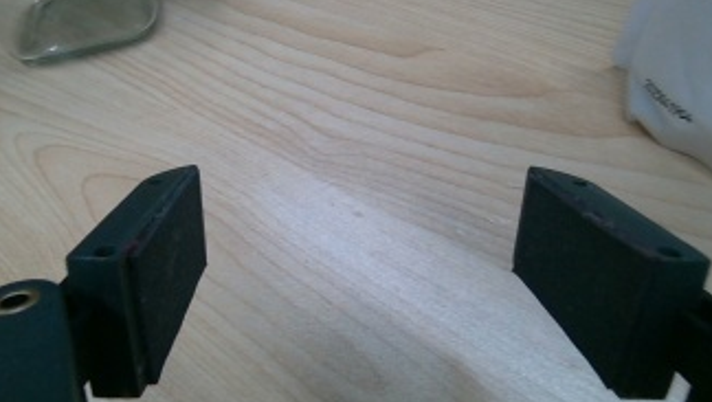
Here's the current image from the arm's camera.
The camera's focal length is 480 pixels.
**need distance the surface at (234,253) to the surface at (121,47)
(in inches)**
I'd say 5.2 inches.

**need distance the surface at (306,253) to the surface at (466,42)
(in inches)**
I'd say 4.7 inches.

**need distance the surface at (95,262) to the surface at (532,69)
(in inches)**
I'd say 7.1 inches.

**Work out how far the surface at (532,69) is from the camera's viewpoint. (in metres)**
0.194 metres from the camera.

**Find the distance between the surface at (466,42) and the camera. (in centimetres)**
Close to 20.6 centimetres.

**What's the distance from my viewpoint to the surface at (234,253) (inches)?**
It's about 5.8 inches away.

